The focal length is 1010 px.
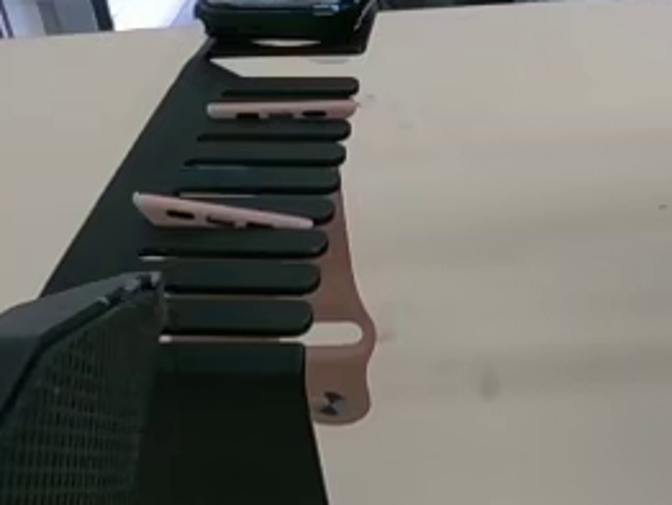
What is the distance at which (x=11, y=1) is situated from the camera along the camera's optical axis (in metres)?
1.059

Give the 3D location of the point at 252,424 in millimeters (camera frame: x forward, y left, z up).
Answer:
(136, 11, -23)

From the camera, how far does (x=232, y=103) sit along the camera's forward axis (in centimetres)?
19.1

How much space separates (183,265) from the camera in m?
0.154

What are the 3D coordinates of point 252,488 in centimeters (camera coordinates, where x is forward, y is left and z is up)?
(14.3, 1.1, -3.3)

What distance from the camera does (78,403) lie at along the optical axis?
0.083 m

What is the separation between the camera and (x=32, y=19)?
3.519 ft

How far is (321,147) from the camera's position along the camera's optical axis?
178 millimetres

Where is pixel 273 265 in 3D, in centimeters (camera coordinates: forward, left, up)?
(15.0, 0.9, -0.2)

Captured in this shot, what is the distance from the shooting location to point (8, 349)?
0.250ft

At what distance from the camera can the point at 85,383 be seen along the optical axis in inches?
3.31

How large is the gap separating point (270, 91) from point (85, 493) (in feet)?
0.387

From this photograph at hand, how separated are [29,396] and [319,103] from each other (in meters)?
0.120

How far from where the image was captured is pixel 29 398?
0.073 meters
